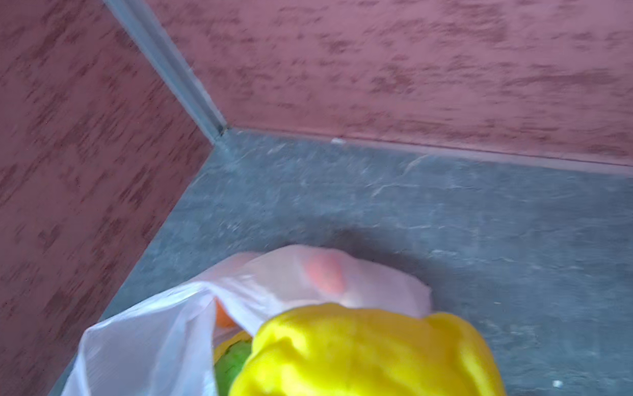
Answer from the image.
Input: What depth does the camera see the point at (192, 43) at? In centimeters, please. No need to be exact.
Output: 65 cm.
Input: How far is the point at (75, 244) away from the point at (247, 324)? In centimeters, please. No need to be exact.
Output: 48 cm.
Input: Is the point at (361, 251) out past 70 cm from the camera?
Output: No.
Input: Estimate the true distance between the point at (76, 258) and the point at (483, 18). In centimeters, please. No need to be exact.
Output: 69 cm.
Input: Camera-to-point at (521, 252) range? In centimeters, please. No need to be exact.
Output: 42 cm.
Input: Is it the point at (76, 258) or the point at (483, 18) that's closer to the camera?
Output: The point at (483, 18).
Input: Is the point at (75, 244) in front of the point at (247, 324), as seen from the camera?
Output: No.
